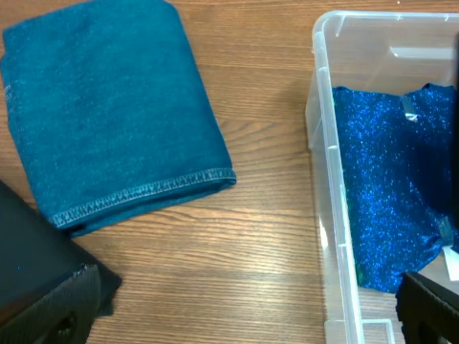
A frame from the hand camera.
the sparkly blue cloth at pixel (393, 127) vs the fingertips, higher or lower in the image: Higher.
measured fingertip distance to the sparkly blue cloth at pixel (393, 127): 32.0 cm.
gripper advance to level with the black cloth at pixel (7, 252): 16.0 cm.
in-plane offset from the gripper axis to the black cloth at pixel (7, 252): Left 23.0 cm / down 12.7 cm.
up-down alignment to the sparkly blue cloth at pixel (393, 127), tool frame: Down 3.7 cm.
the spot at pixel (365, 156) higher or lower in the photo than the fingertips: Higher.
